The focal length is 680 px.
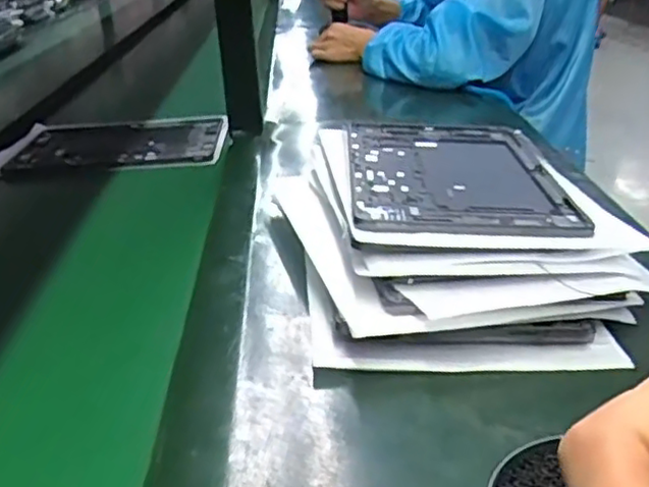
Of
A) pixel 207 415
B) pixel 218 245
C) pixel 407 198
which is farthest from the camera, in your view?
pixel 218 245

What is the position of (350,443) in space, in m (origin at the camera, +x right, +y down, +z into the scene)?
(0.014, 0.108, 0.364)

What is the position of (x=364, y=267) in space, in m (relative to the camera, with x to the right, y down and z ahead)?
(0.027, 0.016, 0.453)

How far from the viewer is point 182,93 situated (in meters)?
1.09

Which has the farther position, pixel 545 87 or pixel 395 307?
pixel 545 87

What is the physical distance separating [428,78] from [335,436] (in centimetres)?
74.5

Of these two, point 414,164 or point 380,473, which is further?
point 414,164

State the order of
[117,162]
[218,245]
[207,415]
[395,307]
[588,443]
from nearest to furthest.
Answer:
[588,443] → [207,415] → [395,307] → [218,245] → [117,162]

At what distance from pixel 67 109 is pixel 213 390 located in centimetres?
176.5

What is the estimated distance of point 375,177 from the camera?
21.94 inches

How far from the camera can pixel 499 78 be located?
1095 mm

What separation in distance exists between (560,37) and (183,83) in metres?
0.61

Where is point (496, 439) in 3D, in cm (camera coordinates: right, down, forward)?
(9.4, 10.7, 37.3)

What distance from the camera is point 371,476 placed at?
13.67 inches

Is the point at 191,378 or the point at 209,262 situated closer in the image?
the point at 191,378

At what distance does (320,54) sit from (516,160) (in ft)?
2.27

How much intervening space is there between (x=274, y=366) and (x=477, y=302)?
14.2 cm

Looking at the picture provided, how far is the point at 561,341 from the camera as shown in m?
0.45

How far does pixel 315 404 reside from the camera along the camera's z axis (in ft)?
1.29

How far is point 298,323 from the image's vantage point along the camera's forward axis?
46.5 centimetres

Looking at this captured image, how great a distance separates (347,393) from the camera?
1.319 ft

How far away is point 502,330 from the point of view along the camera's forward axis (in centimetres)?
44.0

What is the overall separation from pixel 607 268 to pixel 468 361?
120 millimetres
